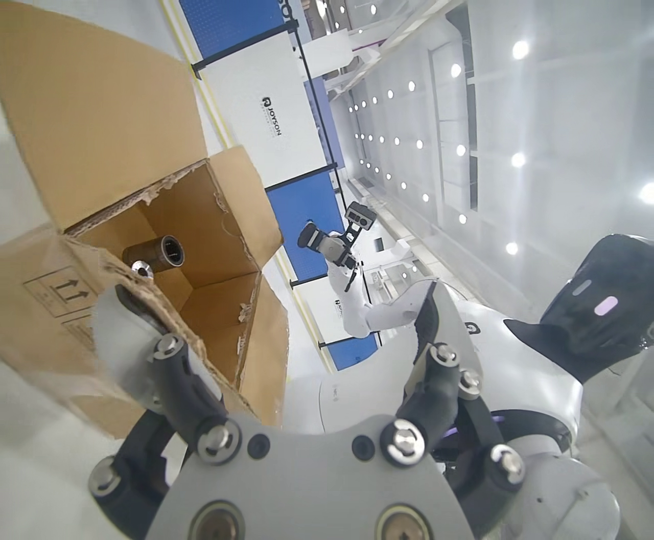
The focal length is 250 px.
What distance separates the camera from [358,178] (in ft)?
24.708

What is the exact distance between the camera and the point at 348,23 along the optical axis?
4639 millimetres

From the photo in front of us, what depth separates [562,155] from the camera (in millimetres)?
3269

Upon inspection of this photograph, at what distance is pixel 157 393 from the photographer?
6.7 cm

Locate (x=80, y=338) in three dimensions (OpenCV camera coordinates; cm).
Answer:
(-17.9, 4.9, 17.9)

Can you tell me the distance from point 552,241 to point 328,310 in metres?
3.897

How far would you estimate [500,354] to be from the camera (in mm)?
386

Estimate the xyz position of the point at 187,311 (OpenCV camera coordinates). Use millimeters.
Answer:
(-235, 68, 457)

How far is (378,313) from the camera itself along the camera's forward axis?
0.726 metres

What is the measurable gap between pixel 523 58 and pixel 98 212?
546.5 cm

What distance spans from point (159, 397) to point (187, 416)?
1.1cm

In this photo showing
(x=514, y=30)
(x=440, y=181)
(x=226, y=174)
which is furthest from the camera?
(x=440, y=181)

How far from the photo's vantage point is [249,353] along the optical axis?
0.344m

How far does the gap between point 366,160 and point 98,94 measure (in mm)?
8096

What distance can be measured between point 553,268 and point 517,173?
5.690 ft

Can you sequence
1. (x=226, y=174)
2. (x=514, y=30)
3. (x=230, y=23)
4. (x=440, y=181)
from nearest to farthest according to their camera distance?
1. (x=226, y=174)
2. (x=230, y=23)
3. (x=514, y=30)
4. (x=440, y=181)

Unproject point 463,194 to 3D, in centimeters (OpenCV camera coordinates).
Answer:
(331.9, -175.7, 523.5)

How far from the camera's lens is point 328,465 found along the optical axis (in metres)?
0.053

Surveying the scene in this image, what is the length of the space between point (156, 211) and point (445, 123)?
20.618ft

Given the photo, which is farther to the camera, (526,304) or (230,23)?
(526,304)

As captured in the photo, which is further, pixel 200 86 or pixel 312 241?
pixel 200 86

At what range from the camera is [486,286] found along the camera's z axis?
5.135 metres

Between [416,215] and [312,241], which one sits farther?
[416,215]
